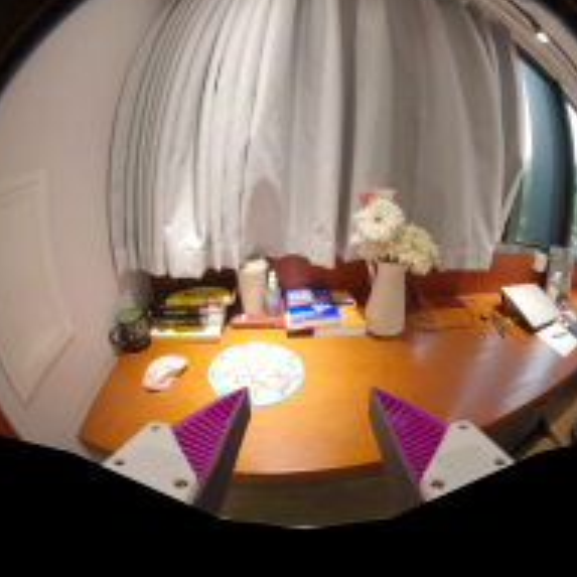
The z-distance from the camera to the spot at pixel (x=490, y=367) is 0.534 meters.
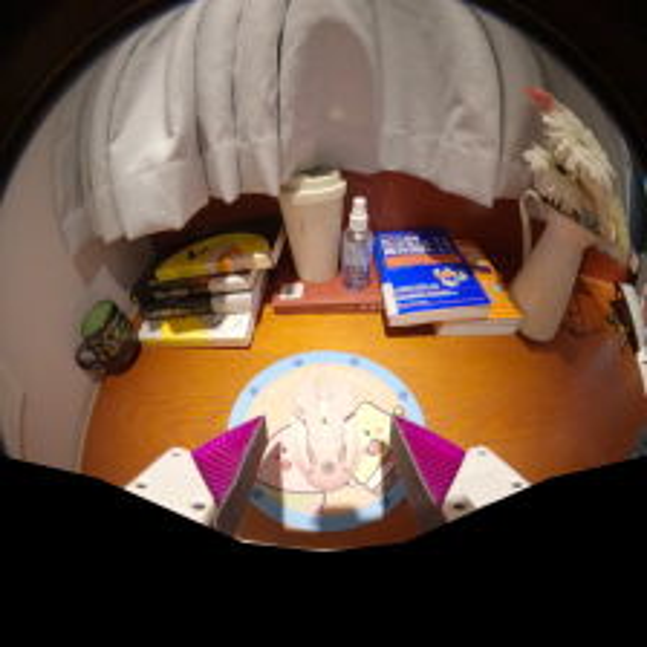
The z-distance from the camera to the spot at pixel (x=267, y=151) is 0.199 meters.
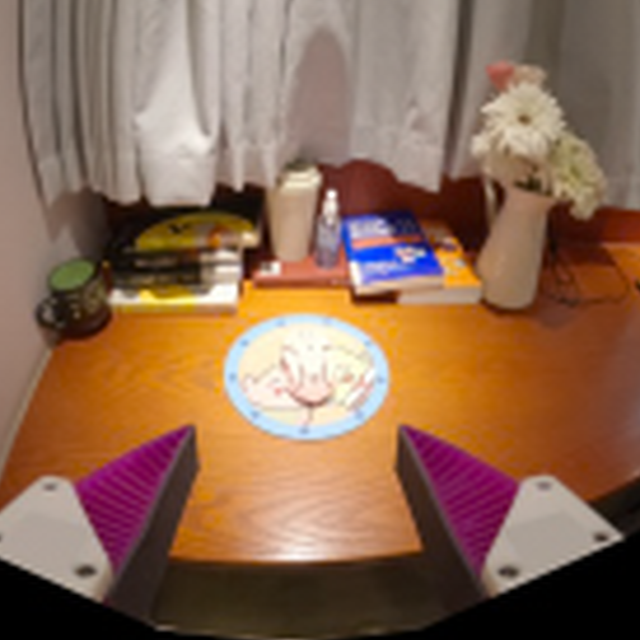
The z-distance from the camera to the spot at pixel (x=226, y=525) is 0.386 meters.
